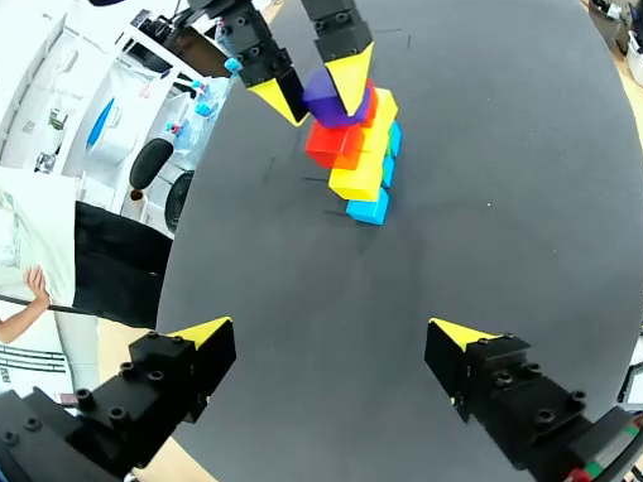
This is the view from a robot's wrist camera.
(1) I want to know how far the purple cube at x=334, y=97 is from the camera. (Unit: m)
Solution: 0.135 meters
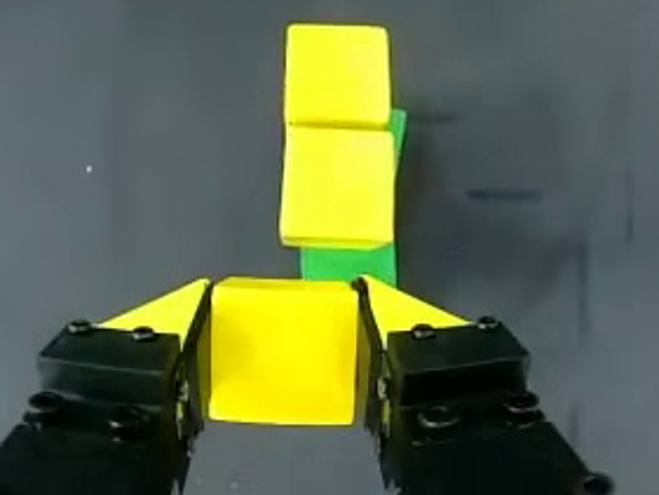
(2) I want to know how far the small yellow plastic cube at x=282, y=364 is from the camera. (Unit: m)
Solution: 0.103 meters
